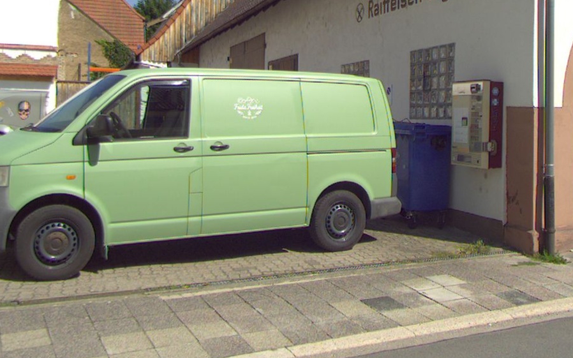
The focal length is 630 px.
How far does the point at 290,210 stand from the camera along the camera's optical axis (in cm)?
679

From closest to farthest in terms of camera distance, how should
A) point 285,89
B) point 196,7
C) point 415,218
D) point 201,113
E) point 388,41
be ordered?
point 201,113 < point 285,89 < point 415,218 < point 388,41 < point 196,7

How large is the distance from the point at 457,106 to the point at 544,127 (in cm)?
114

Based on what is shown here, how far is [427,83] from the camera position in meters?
8.94

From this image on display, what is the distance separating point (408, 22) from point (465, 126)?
2491 mm

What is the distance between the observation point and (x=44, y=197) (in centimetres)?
598

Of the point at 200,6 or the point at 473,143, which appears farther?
the point at 200,6

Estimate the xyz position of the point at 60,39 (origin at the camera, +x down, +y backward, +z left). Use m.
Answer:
(-7.99, -37.25, 13.45)

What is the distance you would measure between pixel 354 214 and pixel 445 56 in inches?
110

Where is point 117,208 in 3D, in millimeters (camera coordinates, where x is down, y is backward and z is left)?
(261, -5987, 1576)

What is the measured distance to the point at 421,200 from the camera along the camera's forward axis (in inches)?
331

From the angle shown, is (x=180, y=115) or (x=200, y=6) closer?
(x=180, y=115)

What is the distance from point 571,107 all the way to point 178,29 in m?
19.3

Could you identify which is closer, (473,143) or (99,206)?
(99,206)

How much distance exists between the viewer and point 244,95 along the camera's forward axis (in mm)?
6485

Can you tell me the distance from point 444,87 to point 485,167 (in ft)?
4.55

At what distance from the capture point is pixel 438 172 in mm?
8429

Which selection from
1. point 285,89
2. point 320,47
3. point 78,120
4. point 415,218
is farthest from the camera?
point 320,47

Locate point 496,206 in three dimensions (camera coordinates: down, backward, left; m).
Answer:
(0.32, -7.68, -2.57)

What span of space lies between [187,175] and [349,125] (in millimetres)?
1974

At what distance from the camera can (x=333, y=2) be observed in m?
12.1

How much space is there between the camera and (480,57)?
7773 mm

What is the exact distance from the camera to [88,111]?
589 cm
